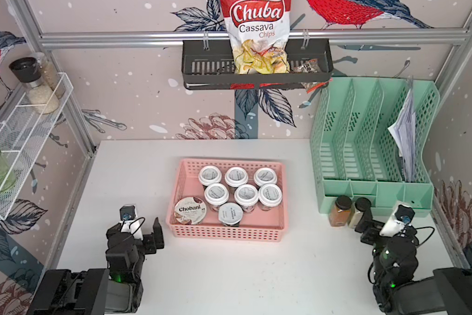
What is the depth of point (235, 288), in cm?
89.7
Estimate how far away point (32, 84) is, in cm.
82.6
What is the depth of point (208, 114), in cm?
120.3
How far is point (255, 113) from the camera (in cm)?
120.7
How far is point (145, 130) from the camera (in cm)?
124.2
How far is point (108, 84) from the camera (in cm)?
109.4
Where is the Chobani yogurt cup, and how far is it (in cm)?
(190, 210), 99.4 cm
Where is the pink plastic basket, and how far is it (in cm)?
(215, 199), 99.3 cm
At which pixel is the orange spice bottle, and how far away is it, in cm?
(336, 218), 97.7 cm
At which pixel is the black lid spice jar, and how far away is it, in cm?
(28, 69), 79.6 cm
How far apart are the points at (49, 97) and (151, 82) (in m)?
0.333
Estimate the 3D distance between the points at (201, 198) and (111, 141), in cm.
48.0
